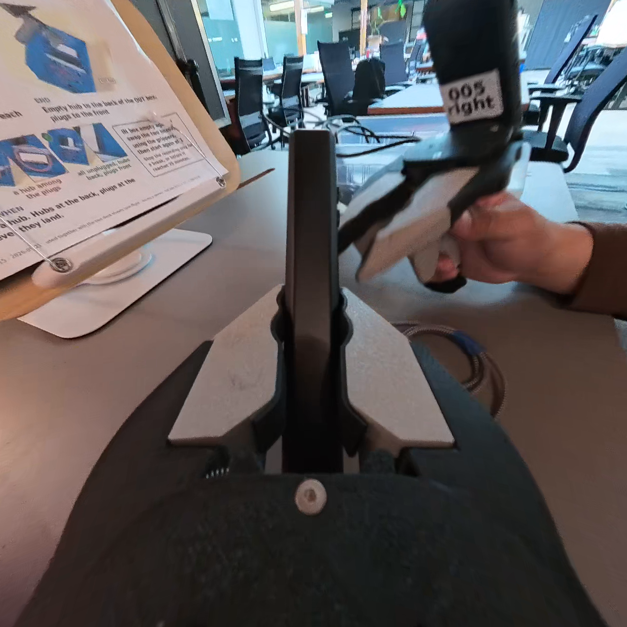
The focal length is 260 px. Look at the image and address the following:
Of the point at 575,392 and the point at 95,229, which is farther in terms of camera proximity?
the point at 95,229

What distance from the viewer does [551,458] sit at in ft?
0.532

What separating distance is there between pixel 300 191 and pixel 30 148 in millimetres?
244

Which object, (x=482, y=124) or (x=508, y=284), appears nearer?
(x=482, y=124)

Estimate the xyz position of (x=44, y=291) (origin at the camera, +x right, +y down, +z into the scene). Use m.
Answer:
(-0.206, -0.017, 0.201)

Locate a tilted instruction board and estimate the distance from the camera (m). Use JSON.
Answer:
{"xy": [85, 142], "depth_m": 0.235}

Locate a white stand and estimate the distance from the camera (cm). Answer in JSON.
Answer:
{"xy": [112, 292], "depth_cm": 32.1}

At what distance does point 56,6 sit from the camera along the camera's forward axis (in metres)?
0.236

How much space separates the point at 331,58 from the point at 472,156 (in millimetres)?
2275

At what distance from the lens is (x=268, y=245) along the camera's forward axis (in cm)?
38.3

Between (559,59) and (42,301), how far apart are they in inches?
142.62

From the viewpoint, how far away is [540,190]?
0.442 m

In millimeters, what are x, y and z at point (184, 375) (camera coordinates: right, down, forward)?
(-39, 19, 80)

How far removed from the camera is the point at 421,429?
6.6 centimetres

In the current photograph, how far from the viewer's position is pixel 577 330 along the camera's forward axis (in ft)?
0.755

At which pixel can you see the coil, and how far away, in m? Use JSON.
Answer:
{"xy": [471, 359], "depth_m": 0.218}

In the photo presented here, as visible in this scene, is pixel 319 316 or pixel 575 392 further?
pixel 575 392

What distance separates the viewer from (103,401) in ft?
0.708

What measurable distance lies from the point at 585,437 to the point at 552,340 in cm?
8.4

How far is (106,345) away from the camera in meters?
0.261

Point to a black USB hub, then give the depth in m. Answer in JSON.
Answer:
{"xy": [310, 237], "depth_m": 0.118}
